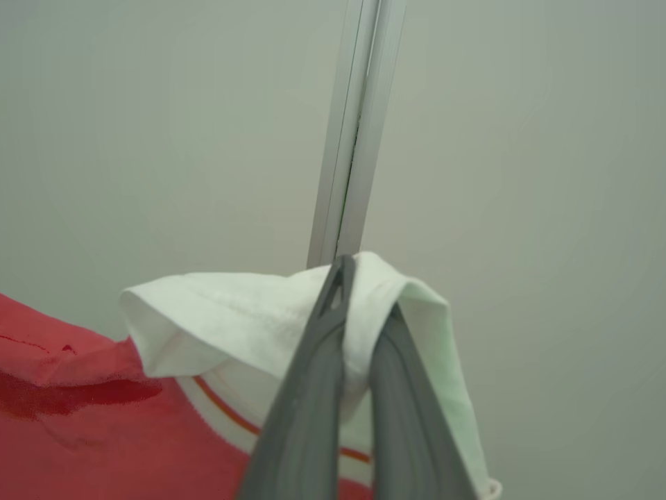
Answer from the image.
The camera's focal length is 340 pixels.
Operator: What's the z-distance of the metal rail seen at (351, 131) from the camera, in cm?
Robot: 44.7
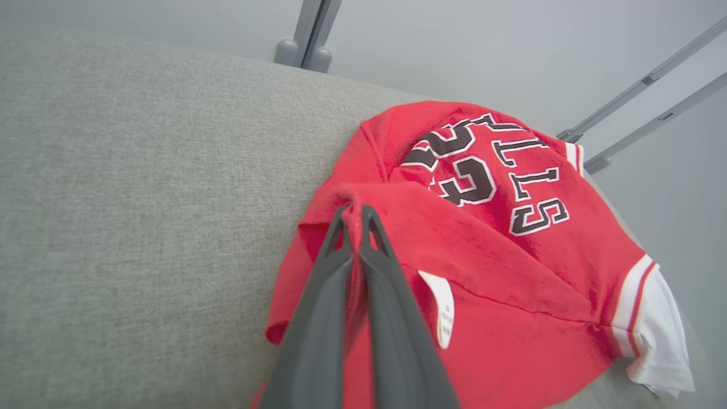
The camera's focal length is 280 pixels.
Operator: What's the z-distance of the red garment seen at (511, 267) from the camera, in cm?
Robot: 19.0
